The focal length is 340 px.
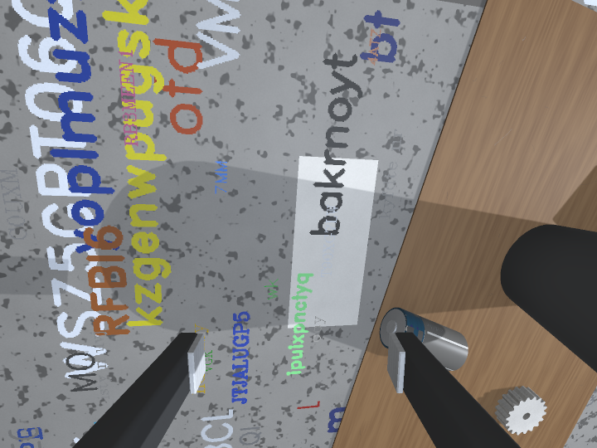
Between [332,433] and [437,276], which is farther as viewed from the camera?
[332,433]

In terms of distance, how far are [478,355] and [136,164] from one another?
260 mm

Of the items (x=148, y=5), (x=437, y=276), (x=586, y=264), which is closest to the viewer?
(x=148, y=5)

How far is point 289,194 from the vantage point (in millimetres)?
191

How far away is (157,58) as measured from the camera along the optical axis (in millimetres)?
160

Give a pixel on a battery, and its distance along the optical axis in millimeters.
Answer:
(429,334), 206 millimeters

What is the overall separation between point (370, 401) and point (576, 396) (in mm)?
186

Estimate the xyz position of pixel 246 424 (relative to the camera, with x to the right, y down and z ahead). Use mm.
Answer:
(-35, 135, 230)

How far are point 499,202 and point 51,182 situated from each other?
0.831ft

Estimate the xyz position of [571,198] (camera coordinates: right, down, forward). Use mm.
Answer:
(181, -17, 226)

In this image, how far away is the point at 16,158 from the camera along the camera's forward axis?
161 millimetres

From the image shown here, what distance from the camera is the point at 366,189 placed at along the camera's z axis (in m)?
0.199

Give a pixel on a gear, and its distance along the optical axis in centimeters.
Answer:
[520, 410], 25.8 centimeters

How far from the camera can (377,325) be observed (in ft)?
0.740

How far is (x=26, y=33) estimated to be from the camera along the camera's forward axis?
0.149m

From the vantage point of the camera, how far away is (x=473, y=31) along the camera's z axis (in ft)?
0.606

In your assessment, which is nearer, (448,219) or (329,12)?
(329,12)

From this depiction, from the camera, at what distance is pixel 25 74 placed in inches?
6.01

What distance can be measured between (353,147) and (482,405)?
0.228 meters
